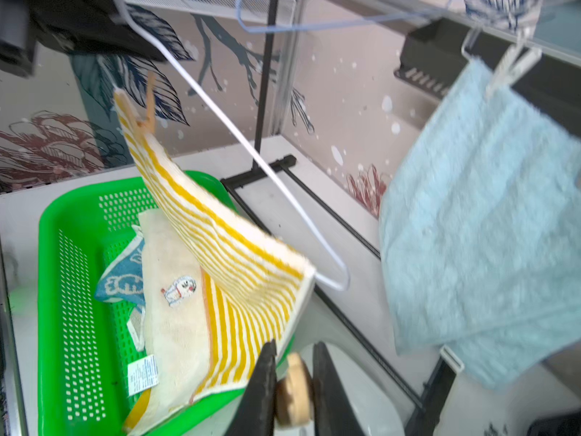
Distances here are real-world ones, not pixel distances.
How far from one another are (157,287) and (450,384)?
49.7cm

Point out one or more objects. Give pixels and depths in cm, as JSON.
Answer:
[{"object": "bin", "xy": [362, 386], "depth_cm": 34.6}, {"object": "wood pin", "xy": [295, 393], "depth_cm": 7.8}, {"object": "teal towel", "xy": [120, 278], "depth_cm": 38.6}]

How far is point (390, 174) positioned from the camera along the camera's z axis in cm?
66.1

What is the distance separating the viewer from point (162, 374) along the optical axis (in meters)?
0.32

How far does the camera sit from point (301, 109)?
821 mm

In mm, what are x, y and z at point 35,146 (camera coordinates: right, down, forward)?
(-541, -142, 524)

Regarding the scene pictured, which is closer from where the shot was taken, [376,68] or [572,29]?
[572,29]

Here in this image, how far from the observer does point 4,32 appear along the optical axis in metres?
0.14

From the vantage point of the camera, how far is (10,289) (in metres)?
0.37

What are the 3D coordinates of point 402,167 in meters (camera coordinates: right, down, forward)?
(0.199, -0.083, 0.430)

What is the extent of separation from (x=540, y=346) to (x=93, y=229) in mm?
611

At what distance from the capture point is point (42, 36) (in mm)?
167

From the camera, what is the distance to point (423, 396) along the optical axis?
395mm

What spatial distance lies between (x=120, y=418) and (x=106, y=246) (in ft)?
0.86

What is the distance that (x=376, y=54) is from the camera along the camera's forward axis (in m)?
0.59

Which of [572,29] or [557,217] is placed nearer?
[557,217]

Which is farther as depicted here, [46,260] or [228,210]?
[46,260]

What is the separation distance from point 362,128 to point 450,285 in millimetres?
474
